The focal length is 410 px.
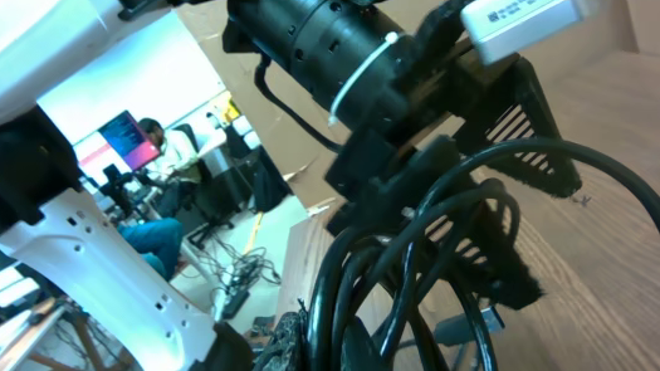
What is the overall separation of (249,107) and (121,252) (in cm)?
56.9

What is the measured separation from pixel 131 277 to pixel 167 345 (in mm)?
73

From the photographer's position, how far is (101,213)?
1.212 ft

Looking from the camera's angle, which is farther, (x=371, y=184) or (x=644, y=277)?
(x=644, y=277)

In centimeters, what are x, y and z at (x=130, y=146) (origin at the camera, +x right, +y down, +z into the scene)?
(-128.3, -25.1, 262.5)

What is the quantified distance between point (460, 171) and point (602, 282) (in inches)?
14.92

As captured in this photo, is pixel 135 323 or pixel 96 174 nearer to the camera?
pixel 135 323

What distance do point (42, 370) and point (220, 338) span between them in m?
2.556

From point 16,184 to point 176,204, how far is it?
348.3cm

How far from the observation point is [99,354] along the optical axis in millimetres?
2341

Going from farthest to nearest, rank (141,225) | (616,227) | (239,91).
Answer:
(141,225), (239,91), (616,227)

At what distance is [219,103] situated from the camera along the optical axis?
3931 millimetres

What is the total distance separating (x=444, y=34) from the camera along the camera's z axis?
163 mm

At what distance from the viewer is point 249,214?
3.997 metres

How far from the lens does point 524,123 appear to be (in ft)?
0.756

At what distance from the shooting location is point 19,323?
1.664m

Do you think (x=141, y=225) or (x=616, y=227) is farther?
(x=141, y=225)

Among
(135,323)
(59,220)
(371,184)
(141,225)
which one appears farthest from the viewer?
(141,225)

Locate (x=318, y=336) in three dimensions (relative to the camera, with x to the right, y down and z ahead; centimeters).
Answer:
(-0.2, 3.0, 8.1)

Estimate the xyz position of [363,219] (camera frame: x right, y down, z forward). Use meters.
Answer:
(0.014, 0.014, 0.168)

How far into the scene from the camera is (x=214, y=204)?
399.7 centimetres

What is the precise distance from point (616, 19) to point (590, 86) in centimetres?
17.2

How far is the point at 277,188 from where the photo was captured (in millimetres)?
3627
